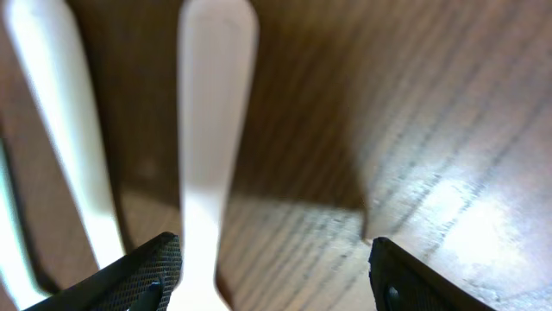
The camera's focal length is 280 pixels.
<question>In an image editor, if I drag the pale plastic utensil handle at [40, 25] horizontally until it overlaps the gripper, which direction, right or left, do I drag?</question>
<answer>right</answer>
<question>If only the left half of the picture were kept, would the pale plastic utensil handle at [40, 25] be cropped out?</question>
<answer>no</answer>
